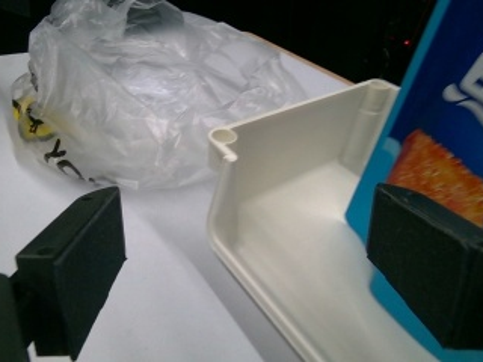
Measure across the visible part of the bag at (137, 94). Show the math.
Real size ≈ 30.4 cm
Edges: (12, 94), (304, 94)
Apparent size = 304 - 12 = 292 px
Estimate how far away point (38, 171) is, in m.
0.299
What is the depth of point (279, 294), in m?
0.221
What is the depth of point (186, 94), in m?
0.394
